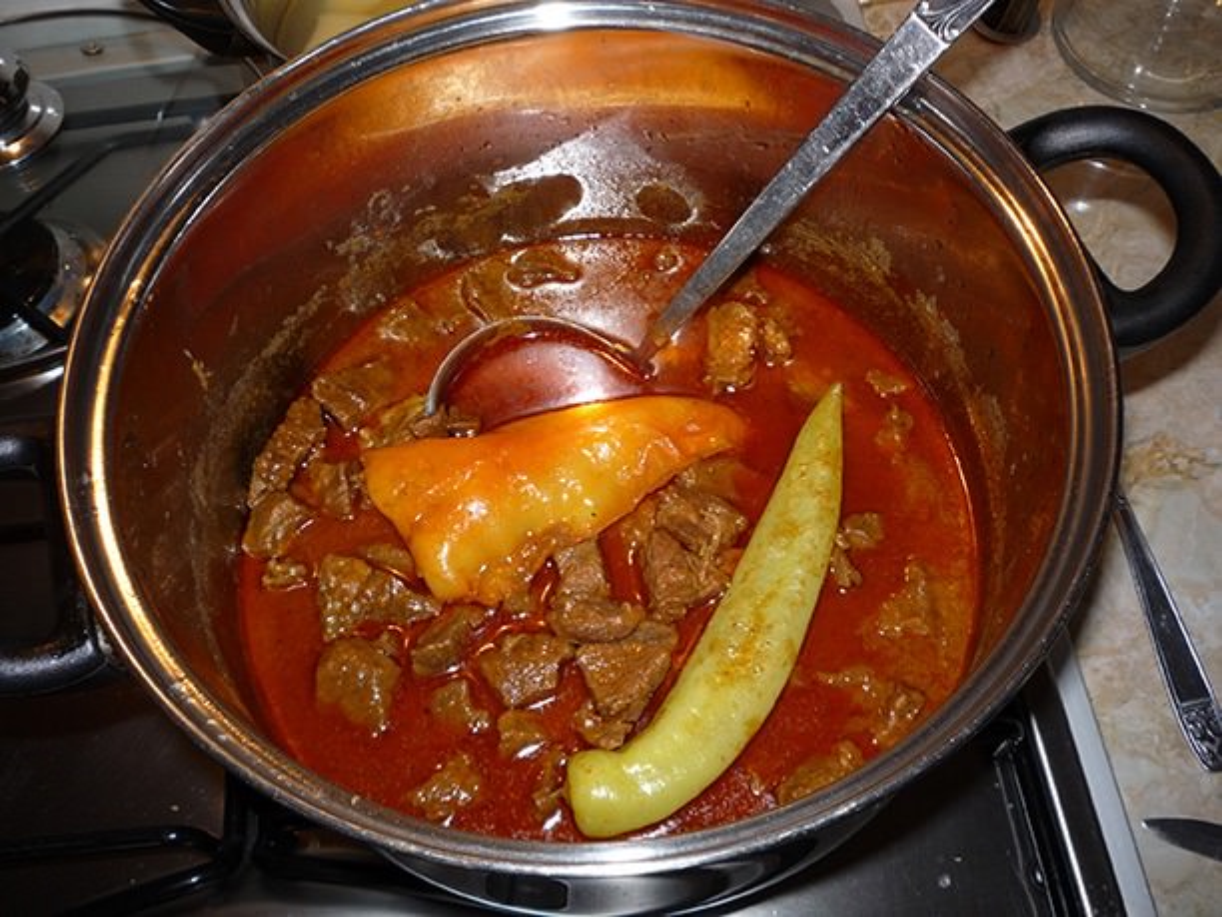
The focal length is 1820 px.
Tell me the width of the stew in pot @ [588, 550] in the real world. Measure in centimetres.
Roughly 23.3 centimetres
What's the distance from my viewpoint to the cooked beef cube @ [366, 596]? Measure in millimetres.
Roughly 577 millimetres
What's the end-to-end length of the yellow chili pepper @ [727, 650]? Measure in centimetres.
Roughly 14.9 centimetres
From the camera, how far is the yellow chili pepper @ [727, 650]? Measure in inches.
Roughly 21.4 inches
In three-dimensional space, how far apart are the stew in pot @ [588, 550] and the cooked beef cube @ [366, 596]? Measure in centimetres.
Roughly 7.2 centimetres
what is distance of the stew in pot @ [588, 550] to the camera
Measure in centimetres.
Roughly 57.6 centimetres
